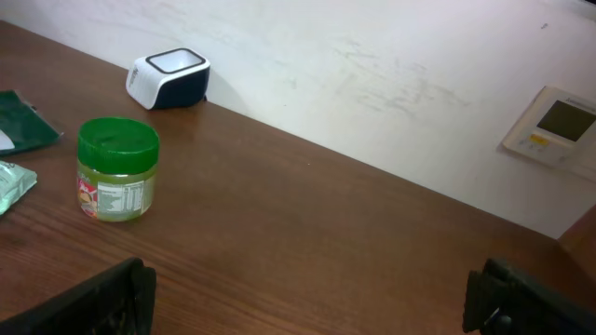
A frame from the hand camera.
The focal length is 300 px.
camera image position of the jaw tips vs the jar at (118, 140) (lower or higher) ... Lower
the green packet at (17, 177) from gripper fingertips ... 11.9 inches
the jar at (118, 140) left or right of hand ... Left
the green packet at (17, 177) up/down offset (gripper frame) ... 1.9 inches down
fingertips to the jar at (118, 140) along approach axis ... 7.1 inches
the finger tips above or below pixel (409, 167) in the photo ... Below
